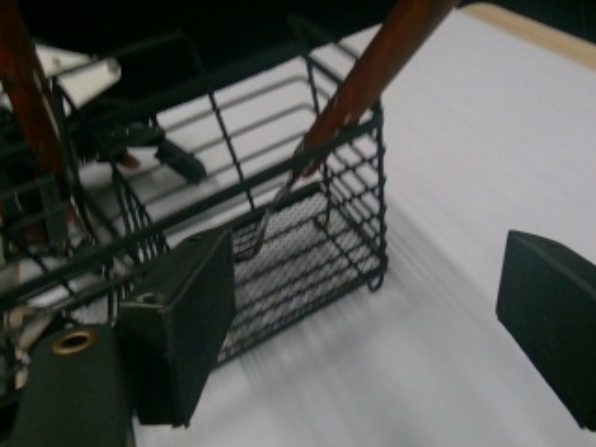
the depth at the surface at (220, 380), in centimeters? The surface at (220, 380) sits about 22.9cm away.
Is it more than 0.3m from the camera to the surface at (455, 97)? Yes.
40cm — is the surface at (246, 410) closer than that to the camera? Yes.
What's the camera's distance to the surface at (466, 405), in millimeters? That's 196mm.
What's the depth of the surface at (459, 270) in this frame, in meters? Close to 0.245m.
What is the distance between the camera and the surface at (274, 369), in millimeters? Depth: 227mm.
